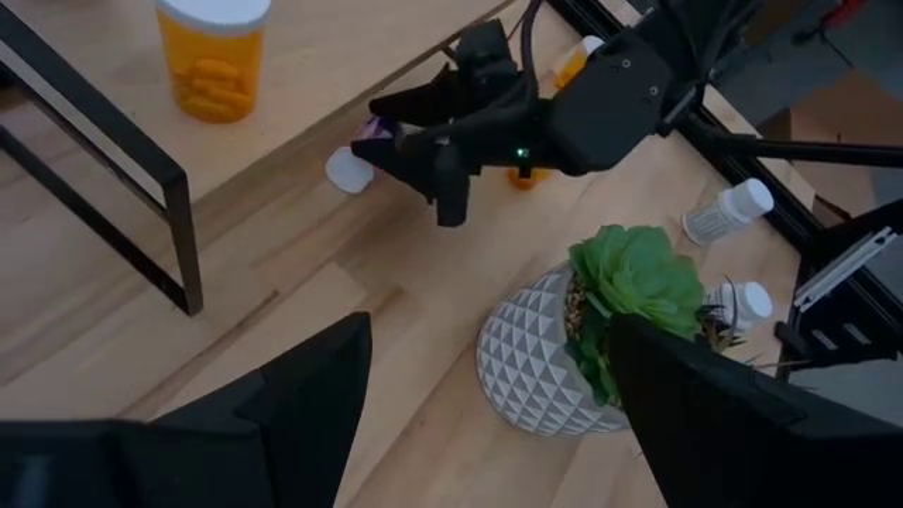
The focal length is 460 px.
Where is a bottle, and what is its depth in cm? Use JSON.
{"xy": [744, 202], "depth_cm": 53.3}
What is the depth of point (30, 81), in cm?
17.9
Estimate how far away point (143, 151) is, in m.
0.176
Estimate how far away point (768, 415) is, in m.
0.061
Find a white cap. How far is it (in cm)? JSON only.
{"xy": [349, 171], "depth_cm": 41.8}
